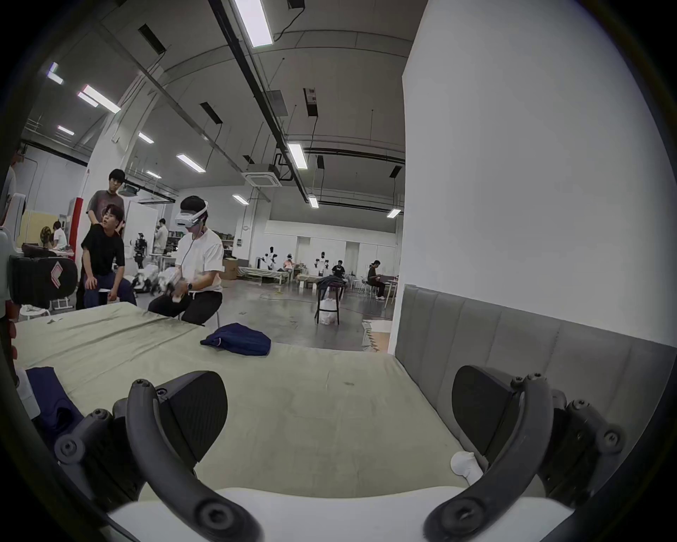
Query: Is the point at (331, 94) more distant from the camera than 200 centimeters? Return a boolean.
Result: true
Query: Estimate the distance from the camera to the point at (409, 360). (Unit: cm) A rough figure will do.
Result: 79 centimeters
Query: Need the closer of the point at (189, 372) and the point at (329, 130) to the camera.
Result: the point at (189, 372)
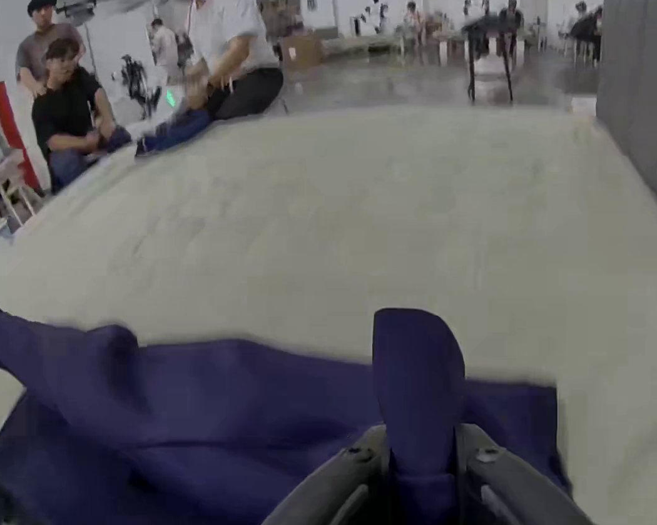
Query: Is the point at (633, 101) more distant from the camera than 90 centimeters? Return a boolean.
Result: false
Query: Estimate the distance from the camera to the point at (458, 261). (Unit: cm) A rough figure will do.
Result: 38 centimeters
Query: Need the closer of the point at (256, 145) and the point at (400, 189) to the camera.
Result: the point at (400, 189)
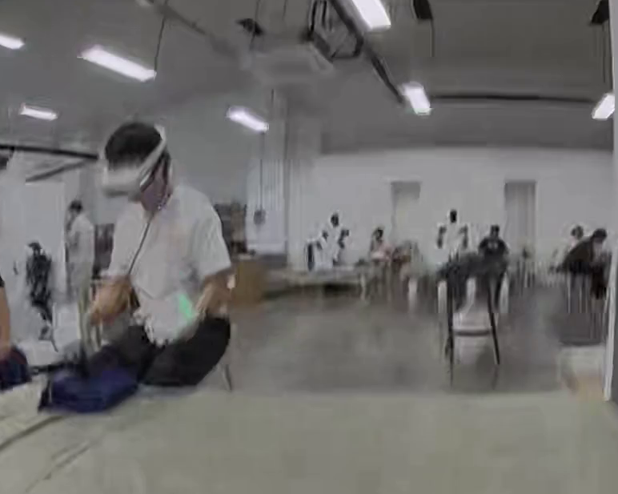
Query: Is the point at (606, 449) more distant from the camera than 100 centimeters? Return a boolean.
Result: false
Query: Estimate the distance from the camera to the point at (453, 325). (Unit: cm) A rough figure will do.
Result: 307 centimeters
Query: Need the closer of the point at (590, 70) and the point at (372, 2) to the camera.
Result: the point at (372, 2)
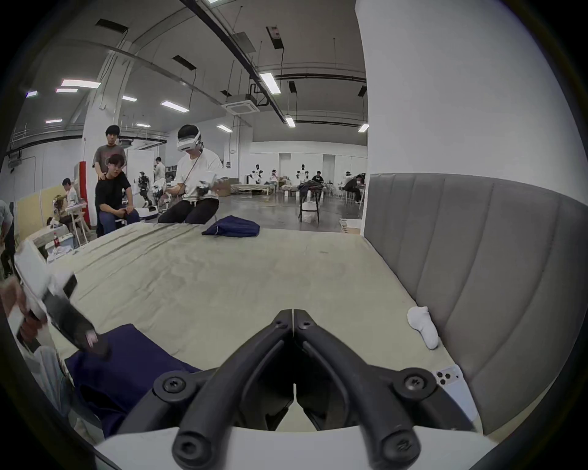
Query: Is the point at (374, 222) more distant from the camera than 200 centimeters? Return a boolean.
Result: false
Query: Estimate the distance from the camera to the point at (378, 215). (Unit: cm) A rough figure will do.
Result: 79 centimeters
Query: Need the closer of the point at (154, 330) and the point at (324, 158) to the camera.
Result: the point at (154, 330)
